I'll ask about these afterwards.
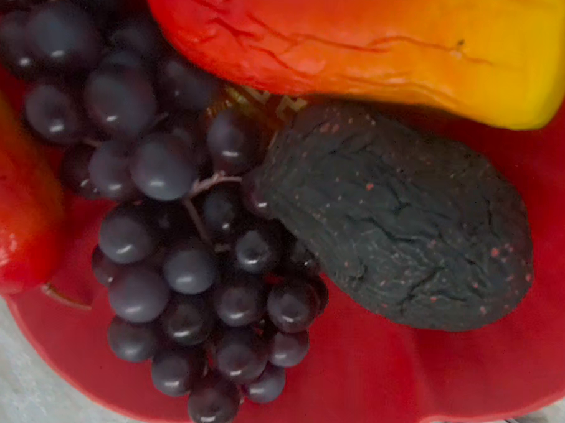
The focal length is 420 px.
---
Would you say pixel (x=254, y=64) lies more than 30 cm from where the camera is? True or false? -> false
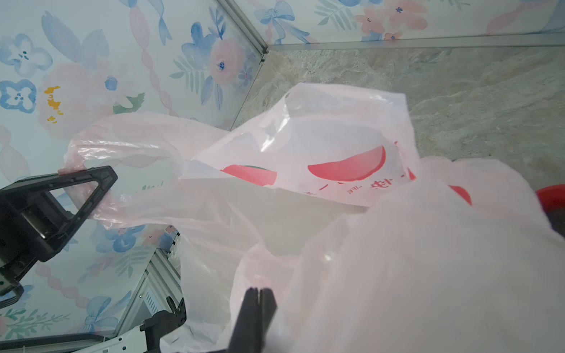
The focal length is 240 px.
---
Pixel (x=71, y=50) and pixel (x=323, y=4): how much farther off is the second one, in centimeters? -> 10.8
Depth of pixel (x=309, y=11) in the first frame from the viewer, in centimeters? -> 11.0
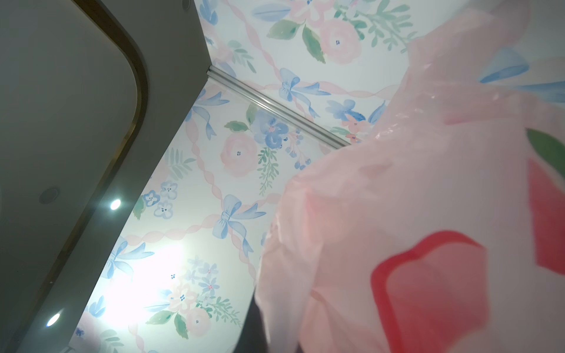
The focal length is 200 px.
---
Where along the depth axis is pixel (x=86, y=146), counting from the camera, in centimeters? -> 146.8
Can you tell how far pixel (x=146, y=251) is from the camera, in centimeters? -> 65.8
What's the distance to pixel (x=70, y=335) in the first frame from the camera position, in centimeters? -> 18.0
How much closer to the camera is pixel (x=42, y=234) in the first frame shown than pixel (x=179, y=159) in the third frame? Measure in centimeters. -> 54.5
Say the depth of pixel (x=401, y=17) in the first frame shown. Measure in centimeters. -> 10.2
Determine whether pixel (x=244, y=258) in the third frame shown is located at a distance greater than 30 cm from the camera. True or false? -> true
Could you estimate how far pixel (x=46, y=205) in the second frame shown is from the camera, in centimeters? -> 20.2
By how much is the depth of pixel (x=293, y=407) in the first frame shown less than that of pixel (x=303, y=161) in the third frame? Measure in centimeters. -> 57.4
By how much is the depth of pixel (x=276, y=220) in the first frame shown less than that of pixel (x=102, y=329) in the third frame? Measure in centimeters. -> 49.9
